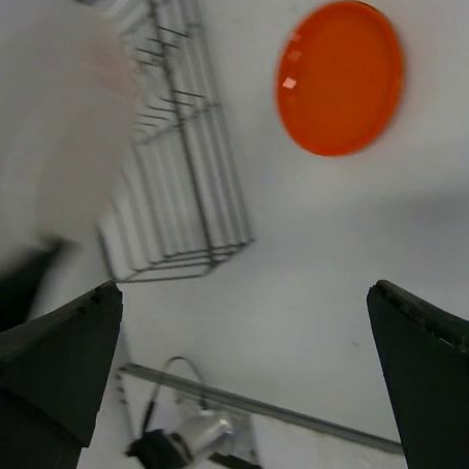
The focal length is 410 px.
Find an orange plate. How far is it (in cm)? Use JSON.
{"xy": [339, 79], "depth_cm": 42.3}
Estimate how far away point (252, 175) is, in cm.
53.8
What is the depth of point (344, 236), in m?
0.465
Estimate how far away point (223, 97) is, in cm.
54.7
